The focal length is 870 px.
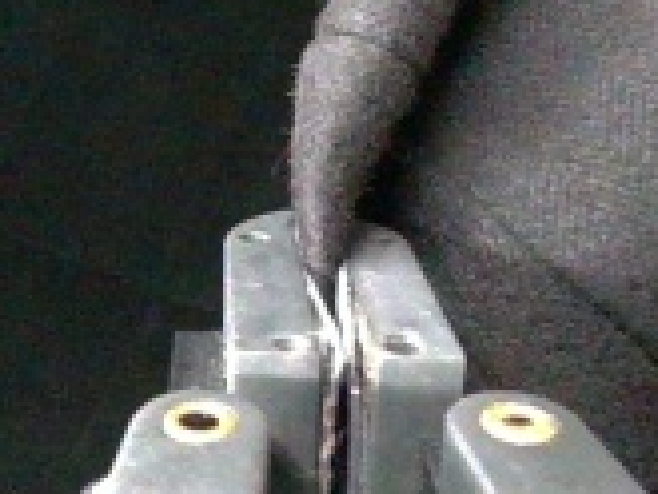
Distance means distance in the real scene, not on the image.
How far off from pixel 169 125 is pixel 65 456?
528 millimetres

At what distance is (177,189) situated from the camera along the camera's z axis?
4.092 feet

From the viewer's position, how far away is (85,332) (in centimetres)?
124.3

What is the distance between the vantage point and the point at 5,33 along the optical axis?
1.067 m

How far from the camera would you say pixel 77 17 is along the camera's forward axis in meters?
1.107

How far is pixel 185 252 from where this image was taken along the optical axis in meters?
1.283

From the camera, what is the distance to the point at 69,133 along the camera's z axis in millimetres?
1146

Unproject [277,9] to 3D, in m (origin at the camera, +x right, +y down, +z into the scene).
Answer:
(-0.077, -0.341, 1.240)

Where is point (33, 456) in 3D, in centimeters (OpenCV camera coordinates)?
(-44.4, 31.5, 126.2)

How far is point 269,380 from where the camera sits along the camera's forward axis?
0.083m

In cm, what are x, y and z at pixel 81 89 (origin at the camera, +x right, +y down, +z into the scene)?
(-33.5, -21.3, 113.6)

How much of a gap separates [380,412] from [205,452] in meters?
0.019

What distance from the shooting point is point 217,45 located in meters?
1.212

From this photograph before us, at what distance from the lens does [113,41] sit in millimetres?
1140
